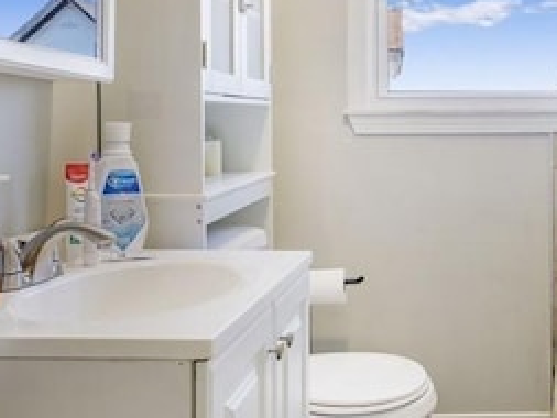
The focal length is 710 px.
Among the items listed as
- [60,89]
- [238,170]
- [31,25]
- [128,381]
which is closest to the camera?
[128,381]

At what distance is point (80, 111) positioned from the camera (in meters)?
1.54

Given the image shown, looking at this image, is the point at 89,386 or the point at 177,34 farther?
the point at 177,34

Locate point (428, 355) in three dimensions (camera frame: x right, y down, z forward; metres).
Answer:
(0.51, 0.49, 2.36)

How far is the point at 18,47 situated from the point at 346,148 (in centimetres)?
135

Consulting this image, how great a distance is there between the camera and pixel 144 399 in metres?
0.88

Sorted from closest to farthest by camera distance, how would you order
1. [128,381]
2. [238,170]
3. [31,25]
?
[128,381] → [31,25] → [238,170]

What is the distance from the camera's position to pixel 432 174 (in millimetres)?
2320

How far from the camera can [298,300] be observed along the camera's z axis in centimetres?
135

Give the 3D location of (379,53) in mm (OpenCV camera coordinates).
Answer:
(349, -531, 2357)

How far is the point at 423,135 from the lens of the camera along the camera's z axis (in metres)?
2.31

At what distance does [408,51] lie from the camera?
2383 mm

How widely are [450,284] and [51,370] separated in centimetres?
167

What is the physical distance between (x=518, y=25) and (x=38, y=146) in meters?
1.66

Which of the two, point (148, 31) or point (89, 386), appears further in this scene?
point (148, 31)

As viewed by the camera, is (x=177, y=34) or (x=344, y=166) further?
(x=344, y=166)

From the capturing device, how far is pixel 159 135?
1578 mm

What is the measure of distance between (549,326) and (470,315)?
0.27 meters

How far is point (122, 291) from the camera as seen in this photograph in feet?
4.38

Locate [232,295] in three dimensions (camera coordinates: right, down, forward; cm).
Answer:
(-7, 13, 110)

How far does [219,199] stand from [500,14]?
1296mm

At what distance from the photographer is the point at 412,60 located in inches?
93.9

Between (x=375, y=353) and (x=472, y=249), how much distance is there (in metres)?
0.47
